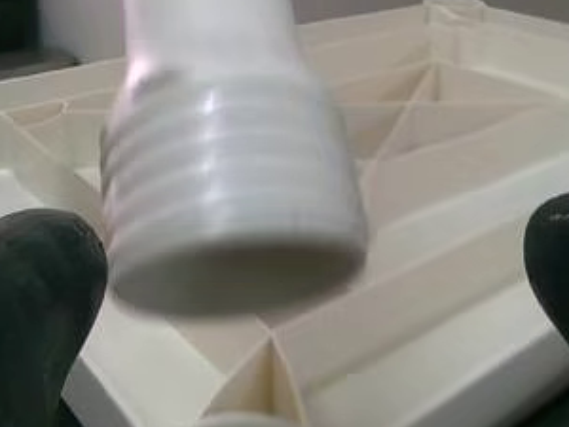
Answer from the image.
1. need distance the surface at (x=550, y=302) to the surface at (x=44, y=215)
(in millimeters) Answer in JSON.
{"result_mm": 66}
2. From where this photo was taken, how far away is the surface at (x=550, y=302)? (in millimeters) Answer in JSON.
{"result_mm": 101}
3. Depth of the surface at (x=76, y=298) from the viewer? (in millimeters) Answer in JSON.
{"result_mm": 90}
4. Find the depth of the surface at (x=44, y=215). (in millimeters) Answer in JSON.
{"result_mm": 96}
